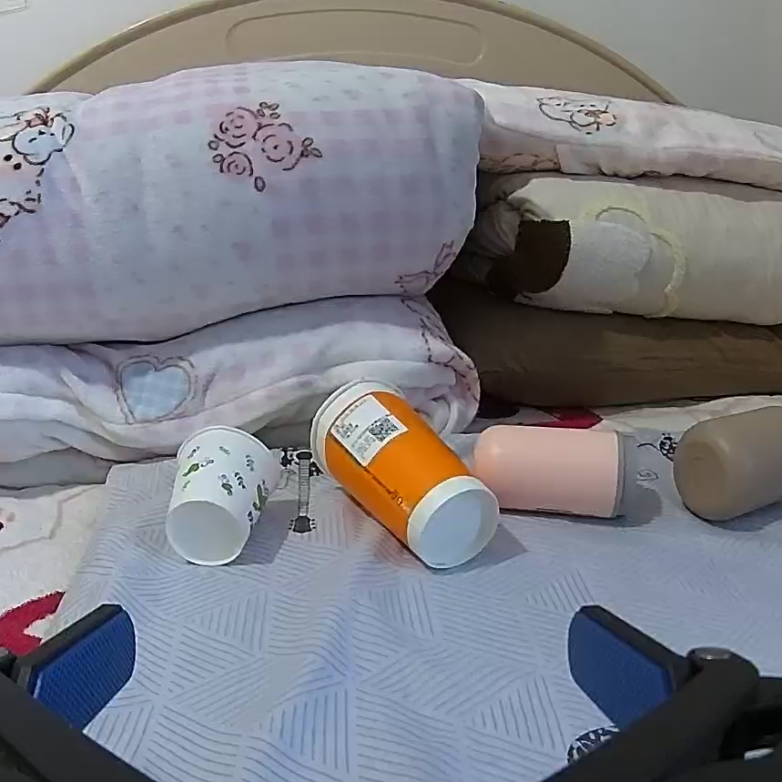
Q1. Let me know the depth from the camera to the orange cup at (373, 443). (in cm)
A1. 44.1 centimetres.

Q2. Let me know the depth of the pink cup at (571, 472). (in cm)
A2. 44.4 centimetres.

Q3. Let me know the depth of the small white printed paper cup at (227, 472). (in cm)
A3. 43.2 centimetres.

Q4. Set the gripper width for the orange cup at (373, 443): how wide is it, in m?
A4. 0.066 metres.

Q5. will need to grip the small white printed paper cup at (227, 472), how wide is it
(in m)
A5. 0.059 metres.

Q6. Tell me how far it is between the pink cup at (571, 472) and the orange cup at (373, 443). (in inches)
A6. 5.4 inches.

